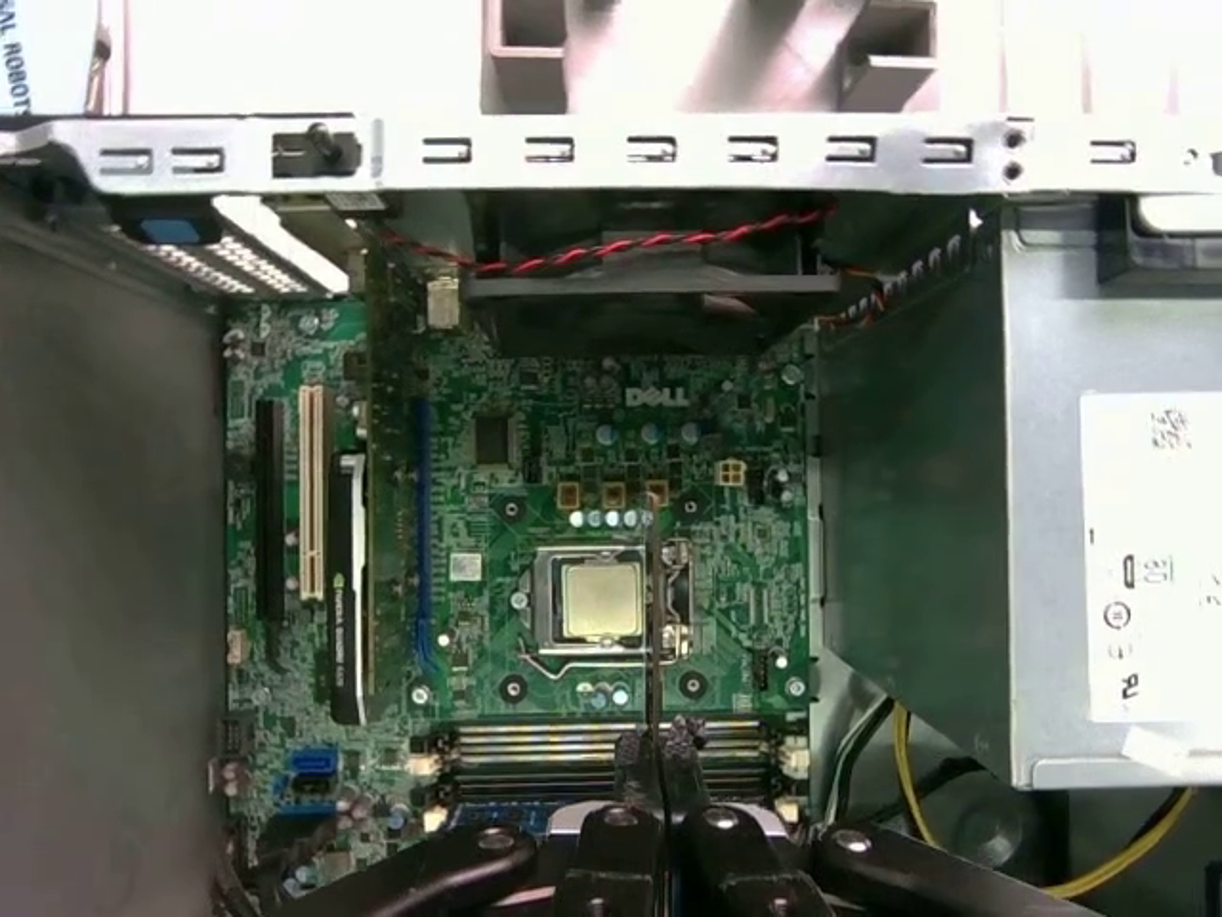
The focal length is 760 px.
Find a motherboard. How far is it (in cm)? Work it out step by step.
Pixel: (451, 507)
Edge pixels: (230, 575), (806, 575)
Size in the image = 806 − 230 = 576 px
True size ≈ 24.2 cm
Distance = focal length × true size ÷ size in the image = 760 × 24.2 ÷ 576 = 31.9 cm
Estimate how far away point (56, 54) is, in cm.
29.3
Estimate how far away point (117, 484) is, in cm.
24.8
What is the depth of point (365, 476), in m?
0.249
